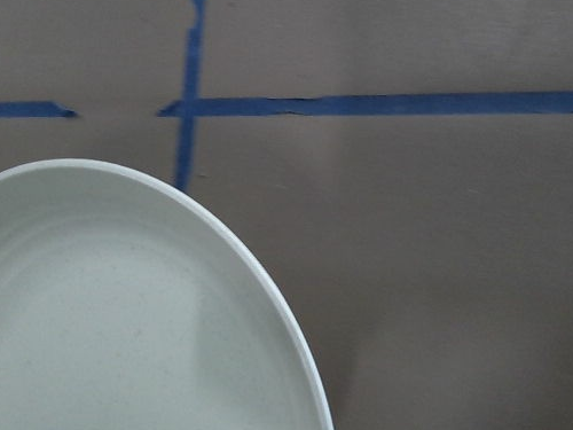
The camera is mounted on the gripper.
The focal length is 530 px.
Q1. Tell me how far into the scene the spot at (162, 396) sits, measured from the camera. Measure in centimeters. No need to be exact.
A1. ~19 centimeters.

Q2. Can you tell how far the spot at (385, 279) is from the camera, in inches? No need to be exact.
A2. ~10 inches.

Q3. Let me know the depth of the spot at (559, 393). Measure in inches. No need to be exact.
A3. ~9 inches.

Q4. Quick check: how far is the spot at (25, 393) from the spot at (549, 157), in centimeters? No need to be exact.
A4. ~24 centimeters.

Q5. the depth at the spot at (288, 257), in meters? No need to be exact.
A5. ~0.26 meters.

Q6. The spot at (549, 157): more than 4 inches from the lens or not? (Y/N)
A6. Y.

